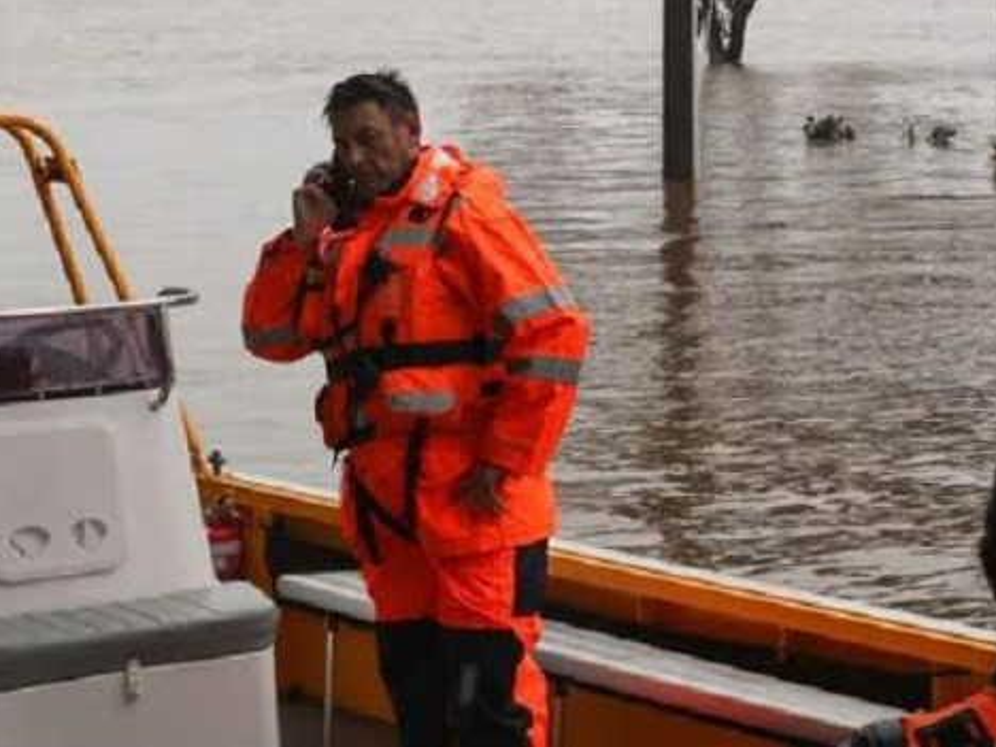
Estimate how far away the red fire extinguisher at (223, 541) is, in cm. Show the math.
Opposite edges: (220, 493), (236, 580)
Real size ≈ 21.4 cm
Apparent size = √((236 - 220)² + (580 - 493)²) = 88 px
Focal length ≈ 2870 px
Depth = focal length · real size / apparent size = 2870 · 21.4 / 88 = 697.9 cm
